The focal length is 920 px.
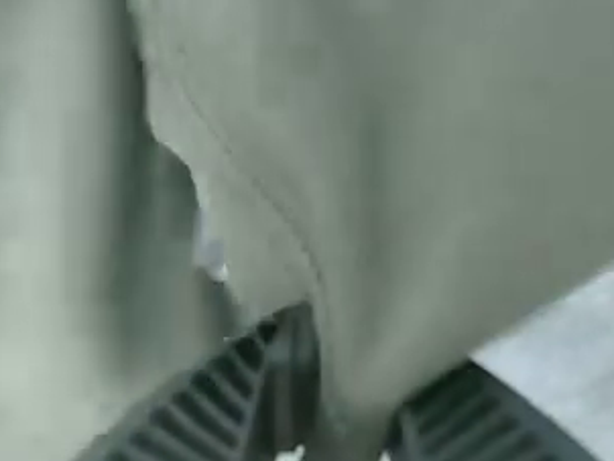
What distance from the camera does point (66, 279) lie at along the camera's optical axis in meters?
0.186

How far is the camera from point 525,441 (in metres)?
0.093

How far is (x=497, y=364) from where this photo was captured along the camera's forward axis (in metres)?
0.207

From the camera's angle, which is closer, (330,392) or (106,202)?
(330,392)

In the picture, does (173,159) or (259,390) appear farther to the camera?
(173,159)

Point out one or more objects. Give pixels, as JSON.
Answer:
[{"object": "dark green shirt", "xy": [507, 51]}]

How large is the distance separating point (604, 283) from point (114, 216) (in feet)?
0.343

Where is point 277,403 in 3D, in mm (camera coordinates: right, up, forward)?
(-3, -20, 109)

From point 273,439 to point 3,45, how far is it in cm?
11.4

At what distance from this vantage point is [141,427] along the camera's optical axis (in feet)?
0.319

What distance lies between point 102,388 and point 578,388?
4.01 inches

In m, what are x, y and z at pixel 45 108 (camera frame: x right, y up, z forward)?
(-0.051, 0.024, 0.183)

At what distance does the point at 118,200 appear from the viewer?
184mm

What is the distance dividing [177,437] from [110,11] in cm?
10.7

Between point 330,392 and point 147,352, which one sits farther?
point 147,352

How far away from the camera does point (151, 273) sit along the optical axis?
18.8 centimetres

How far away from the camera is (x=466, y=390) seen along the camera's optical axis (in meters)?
0.104

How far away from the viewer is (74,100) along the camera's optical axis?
18.1 centimetres
